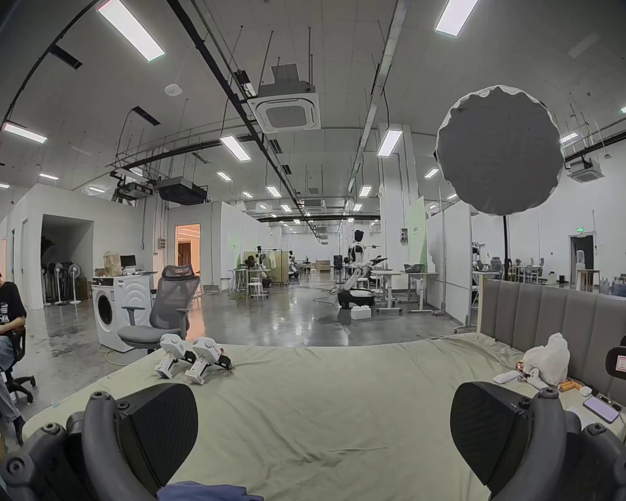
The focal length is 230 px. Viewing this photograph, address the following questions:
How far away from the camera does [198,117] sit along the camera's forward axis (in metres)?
5.321

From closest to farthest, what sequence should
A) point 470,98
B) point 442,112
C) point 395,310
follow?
point 470,98 < point 395,310 < point 442,112

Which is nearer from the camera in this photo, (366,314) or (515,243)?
(366,314)

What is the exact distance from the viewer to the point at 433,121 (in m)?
5.428

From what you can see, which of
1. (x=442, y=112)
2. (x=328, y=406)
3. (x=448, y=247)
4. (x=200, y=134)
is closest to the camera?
(x=328, y=406)

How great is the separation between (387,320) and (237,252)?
5638mm

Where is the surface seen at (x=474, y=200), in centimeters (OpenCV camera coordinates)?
(103.3, -34.7, 123.6)

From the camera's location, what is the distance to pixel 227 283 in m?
6.959

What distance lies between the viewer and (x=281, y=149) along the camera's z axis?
762.6 centimetres

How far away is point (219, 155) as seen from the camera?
696.6 centimetres

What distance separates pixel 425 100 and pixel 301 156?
4527mm

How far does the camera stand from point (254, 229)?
7888 mm

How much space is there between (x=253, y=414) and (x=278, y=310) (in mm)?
4036

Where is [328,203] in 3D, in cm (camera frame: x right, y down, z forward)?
(56.4, -171.2, 827.2)

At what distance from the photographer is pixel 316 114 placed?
3276 millimetres

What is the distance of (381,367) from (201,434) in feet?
2.537

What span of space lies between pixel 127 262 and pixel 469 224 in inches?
332.71

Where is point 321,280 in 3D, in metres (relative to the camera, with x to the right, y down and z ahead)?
(0.259, 0.958, 7.358)

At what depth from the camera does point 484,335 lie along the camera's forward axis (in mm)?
1071

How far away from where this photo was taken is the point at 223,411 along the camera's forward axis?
1.950 ft

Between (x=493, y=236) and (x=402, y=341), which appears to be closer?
(x=402, y=341)

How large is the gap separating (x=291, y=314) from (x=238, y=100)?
3.847 meters
